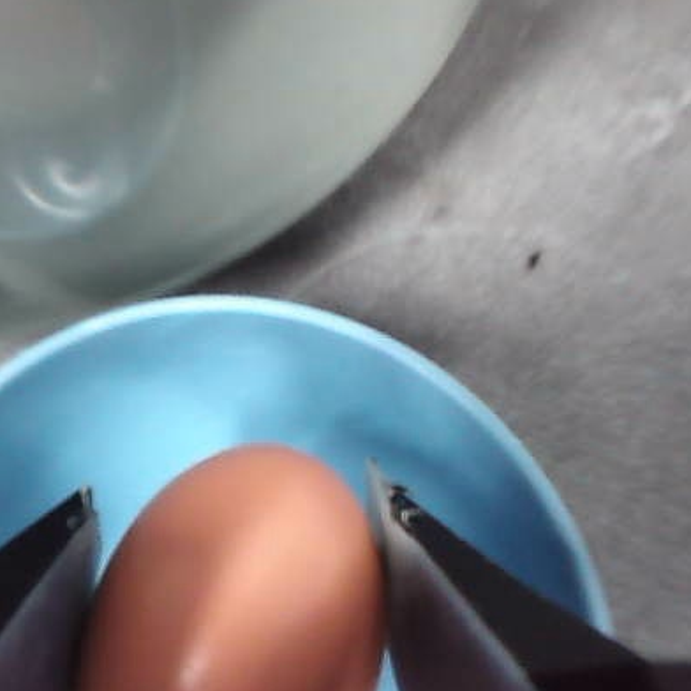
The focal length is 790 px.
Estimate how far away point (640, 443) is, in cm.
17.7
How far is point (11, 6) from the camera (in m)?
0.081
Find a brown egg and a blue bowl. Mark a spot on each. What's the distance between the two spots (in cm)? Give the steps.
Brown egg: pixel (240, 600), depth ≈ 9.5 cm
Blue bowl: pixel (145, 388), depth ≈ 15.6 cm
Offset in the image plane ≈ 2.9 cm
Depth offset = 15.6 - 9.5 = 6.1 cm
Straight-line distance = √(offset in the image plane² + depth offset²) = √(2.9² + 6.1²) = 6.8 cm
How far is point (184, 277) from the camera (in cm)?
15.8
